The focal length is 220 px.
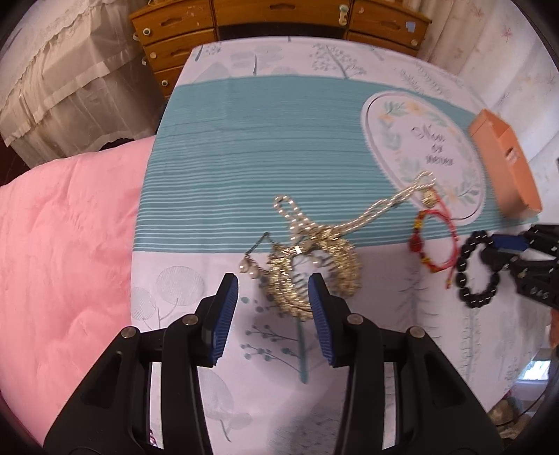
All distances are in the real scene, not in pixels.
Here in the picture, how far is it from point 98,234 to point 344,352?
17.00 inches

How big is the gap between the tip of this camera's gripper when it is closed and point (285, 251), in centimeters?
4.0

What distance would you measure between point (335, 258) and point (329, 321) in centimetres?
8.9

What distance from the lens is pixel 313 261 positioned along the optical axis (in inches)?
6.50

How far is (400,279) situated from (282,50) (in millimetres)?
365

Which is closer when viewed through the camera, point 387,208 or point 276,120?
point 387,208

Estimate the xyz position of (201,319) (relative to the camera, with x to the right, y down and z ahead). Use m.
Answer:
(-0.030, 0.040, 0.077)

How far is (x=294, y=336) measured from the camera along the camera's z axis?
14.6 centimetres

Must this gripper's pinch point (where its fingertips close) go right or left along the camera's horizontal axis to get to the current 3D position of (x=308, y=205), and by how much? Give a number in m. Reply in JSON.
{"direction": "right", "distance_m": 0.029}

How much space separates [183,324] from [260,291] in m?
0.09

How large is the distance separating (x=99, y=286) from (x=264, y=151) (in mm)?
366

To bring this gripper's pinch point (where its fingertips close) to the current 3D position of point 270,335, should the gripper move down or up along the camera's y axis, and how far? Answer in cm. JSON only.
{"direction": "down", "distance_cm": 5.2}

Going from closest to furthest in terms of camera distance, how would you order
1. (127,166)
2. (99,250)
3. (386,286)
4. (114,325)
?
(386,286)
(114,325)
(99,250)
(127,166)

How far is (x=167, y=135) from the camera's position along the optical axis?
0.21 metres

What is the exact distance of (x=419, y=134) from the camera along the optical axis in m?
0.21

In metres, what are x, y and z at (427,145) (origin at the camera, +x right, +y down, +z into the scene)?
(0.190, -0.093, 0.206)

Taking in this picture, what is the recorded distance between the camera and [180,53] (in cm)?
63.5

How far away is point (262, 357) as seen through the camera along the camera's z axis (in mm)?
141

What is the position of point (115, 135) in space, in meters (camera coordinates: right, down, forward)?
(-0.920, -0.491, 0.913)

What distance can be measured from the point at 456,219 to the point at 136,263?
0.33 m

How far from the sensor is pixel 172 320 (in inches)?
5.89

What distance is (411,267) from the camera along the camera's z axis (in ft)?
0.52

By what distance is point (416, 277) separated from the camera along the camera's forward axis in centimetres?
15.7

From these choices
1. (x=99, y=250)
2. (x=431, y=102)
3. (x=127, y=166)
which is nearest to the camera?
(x=431, y=102)

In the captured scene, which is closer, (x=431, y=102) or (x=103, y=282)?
(x=431, y=102)

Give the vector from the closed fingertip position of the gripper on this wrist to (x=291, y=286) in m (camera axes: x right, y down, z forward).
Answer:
(0.013, 0.015, 0.028)

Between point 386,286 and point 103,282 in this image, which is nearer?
point 386,286
